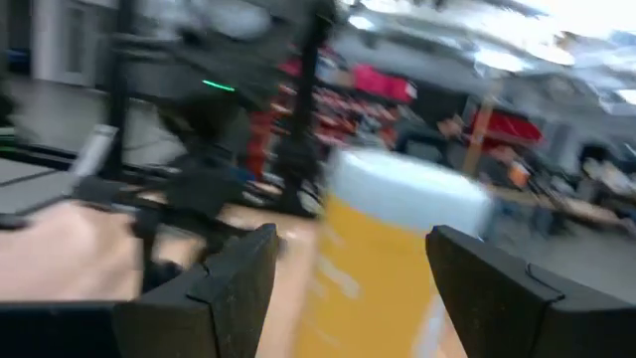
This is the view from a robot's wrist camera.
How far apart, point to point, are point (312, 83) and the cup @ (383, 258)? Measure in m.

0.436

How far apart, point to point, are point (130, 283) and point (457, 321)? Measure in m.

0.391

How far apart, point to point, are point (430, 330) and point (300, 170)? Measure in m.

0.467

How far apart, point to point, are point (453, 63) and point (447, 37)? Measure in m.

0.281

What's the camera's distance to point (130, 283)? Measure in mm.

371

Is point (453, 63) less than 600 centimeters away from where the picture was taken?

Yes.

